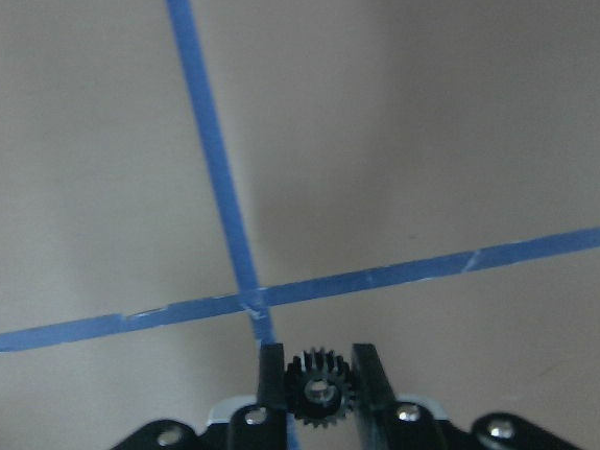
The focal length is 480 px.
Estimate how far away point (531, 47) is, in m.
0.21
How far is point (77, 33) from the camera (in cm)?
20.9
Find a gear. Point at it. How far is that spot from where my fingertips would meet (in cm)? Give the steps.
Where the fingertips would meet: pixel (316, 374), depth ≈ 16.0 cm
Gear: pixel (319, 389), depth ≈ 13.9 cm
Forward = object depth − fingertip depth = 13.9 − 16.0 = -2.1 cm
Right of the fingertips ≈ -0.1 cm
Down from the fingertips ≈ -0.3 cm
Straight-line distance = √(forward² + right² + down²) = √((-2.1)² + (-0.1)² + (-0.3)²) = 2.1 cm
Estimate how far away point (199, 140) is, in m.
0.22
